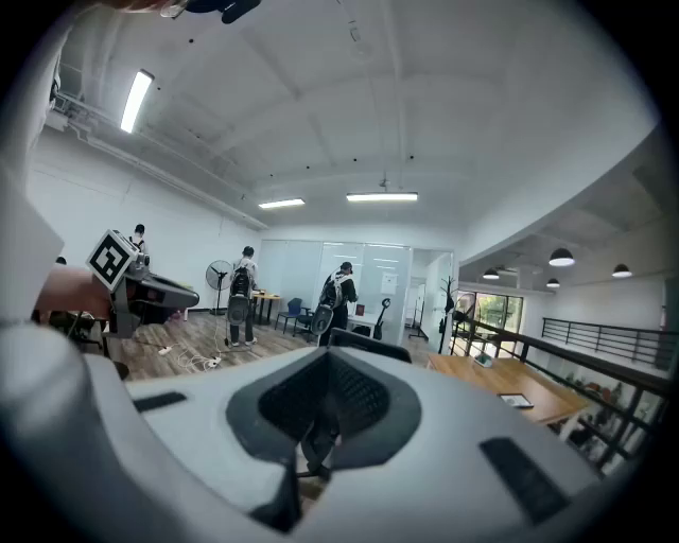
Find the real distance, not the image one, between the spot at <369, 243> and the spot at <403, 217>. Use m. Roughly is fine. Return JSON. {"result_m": 1.0}
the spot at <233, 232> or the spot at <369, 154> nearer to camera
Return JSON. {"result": "spot at <369, 154>"}
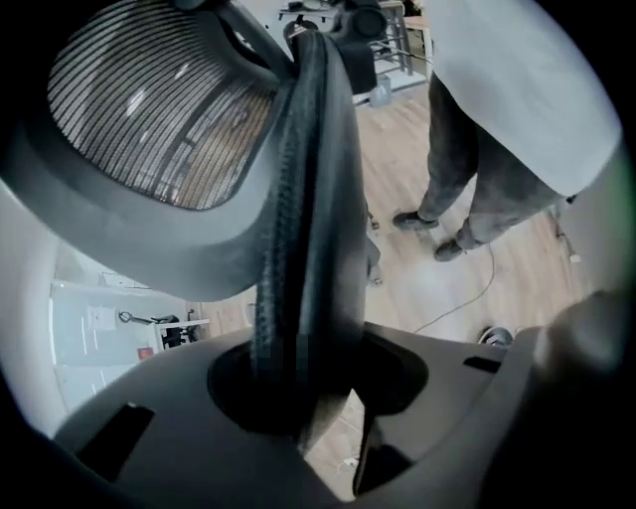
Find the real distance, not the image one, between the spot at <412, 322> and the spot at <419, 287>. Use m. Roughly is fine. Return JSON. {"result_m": 0.2}
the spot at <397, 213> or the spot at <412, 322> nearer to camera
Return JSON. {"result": "spot at <412, 322>"}
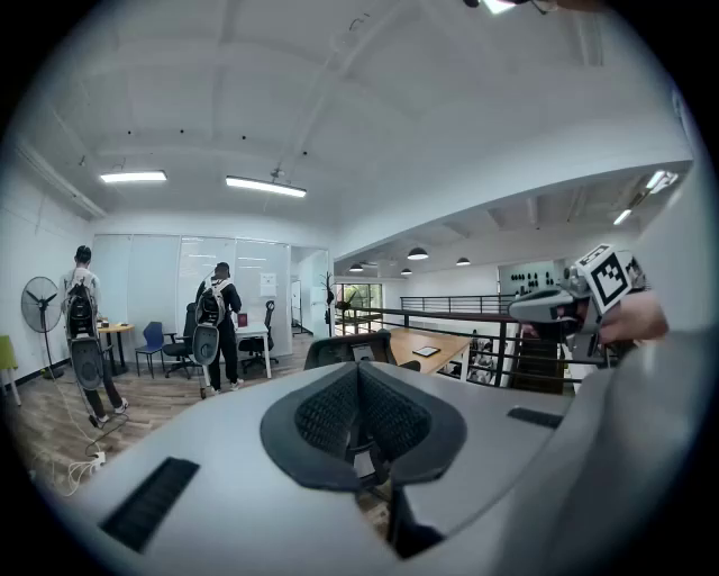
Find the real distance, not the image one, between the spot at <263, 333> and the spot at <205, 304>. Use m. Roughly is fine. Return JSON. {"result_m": 0.9}
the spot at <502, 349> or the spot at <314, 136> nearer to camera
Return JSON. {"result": "spot at <502, 349>"}
